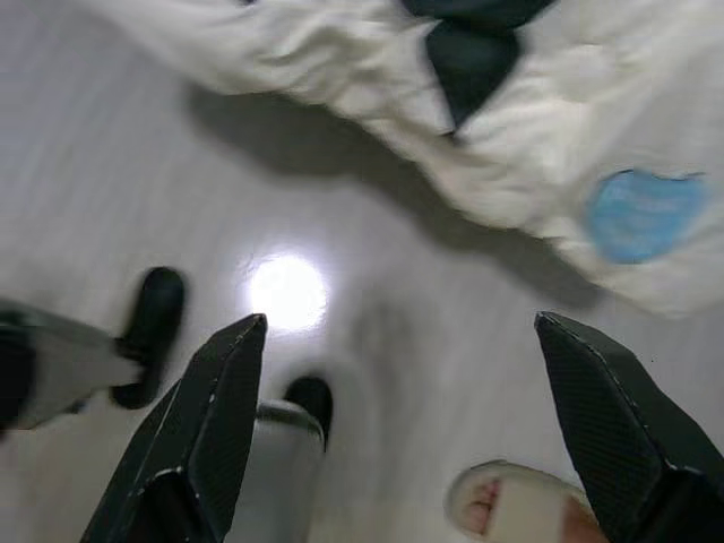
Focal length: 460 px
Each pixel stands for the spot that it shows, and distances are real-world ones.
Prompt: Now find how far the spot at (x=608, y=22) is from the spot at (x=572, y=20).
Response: 1.8 cm

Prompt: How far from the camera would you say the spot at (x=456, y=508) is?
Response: 60.2 cm

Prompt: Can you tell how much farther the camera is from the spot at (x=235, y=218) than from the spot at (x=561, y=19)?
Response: 39.7 cm

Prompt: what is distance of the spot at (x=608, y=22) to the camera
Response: 24.9 cm

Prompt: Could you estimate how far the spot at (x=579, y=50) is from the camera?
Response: 26.3 cm

